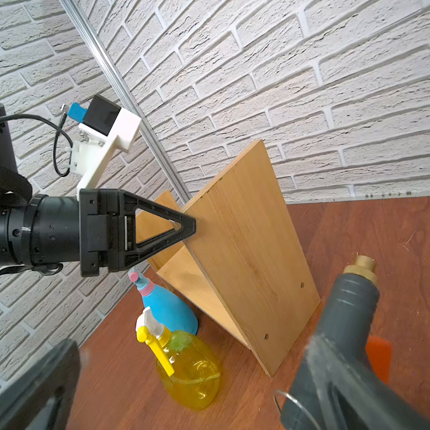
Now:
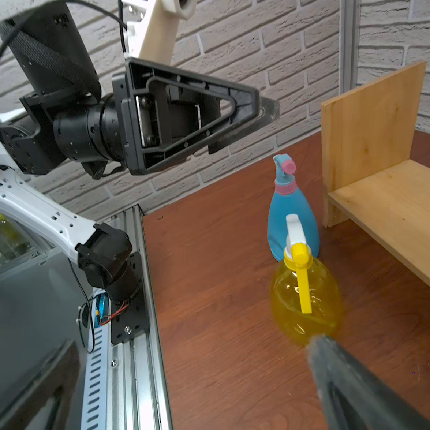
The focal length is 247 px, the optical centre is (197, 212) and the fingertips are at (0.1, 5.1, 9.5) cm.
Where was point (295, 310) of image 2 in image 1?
[194, 381]
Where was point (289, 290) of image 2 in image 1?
[176, 365]
